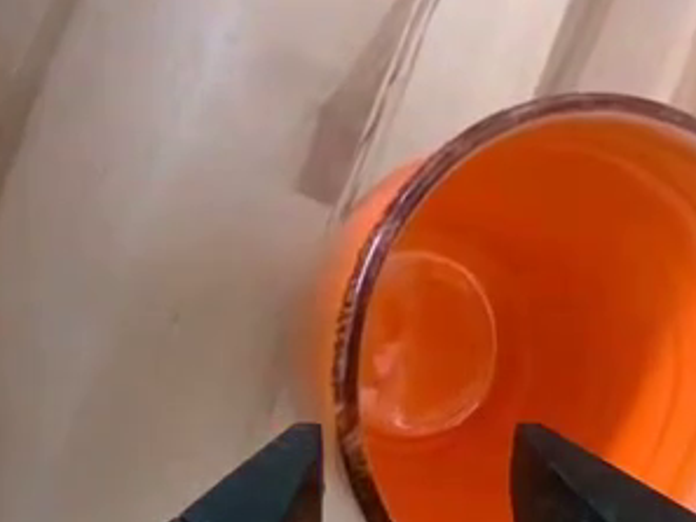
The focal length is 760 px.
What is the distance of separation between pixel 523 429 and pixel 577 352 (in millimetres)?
81

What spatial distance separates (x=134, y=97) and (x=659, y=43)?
0.527 ft

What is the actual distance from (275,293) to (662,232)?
0.341 ft

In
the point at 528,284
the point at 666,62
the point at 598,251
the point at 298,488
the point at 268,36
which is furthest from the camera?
the point at 666,62

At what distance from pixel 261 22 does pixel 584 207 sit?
10.7 centimetres

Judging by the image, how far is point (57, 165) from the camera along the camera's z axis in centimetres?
19.7

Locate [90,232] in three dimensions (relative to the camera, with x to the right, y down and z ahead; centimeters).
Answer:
(-6.6, -0.7, 19.8)

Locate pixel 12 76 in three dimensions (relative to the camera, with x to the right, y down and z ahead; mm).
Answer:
(-84, -46, 196)

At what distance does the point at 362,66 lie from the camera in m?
0.219

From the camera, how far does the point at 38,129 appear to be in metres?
0.197

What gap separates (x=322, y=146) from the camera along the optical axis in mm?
214

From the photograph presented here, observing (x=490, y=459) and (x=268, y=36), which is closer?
(x=490, y=459)

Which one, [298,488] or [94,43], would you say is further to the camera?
[94,43]

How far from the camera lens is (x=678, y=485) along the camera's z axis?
13.8 cm

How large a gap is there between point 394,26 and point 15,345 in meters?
0.134

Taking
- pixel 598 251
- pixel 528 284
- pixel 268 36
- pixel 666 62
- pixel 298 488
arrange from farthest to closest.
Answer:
pixel 666 62 > pixel 268 36 > pixel 528 284 > pixel 598 251 > pixel 298 488

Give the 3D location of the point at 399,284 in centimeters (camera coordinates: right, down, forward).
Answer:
(1.4, 0.7, 20.0)

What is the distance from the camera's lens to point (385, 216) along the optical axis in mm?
109

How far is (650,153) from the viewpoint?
0.126m

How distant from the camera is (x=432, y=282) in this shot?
0.662 ft

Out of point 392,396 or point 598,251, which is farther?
point 392,396

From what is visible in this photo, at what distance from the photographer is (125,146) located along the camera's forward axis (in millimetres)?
202

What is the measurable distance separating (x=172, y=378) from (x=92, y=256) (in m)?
0.038
